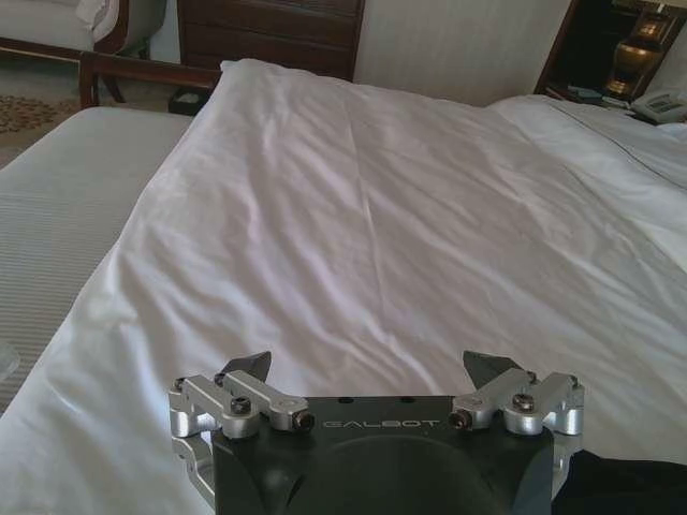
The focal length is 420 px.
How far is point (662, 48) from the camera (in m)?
2.146
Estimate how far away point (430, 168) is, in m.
0.990
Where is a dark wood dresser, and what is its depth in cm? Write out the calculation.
Location: (308, 34)
Edges: (180, 40), (357, 40)
Span in the image = 357 - 180 = 177 px
True span ≈ 115.1 cm
Depth = focal length * true span / span in the image = 420 * 115.1 / 177 = 273.1 cm
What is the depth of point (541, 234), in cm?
84.6
